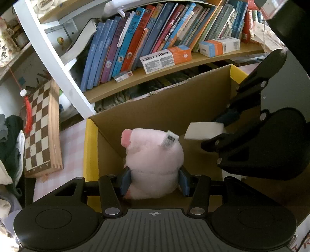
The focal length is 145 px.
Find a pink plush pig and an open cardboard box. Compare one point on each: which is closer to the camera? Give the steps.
Pink plush pig: at (155, 157), depth ≈ 12.9 cm
Open cardboard box: at (168, 101), depth ≈ 20.4 cm
Comparison: 12.9 < 20.4
Closer to the camera: pink plush pig
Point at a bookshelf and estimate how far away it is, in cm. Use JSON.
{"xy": [174, 70], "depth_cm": 37.9}
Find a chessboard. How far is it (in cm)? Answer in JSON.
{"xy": [41, 128], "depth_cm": 29.2}
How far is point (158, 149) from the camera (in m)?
0.129
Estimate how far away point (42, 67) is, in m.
0.457
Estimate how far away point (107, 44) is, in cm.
34.1
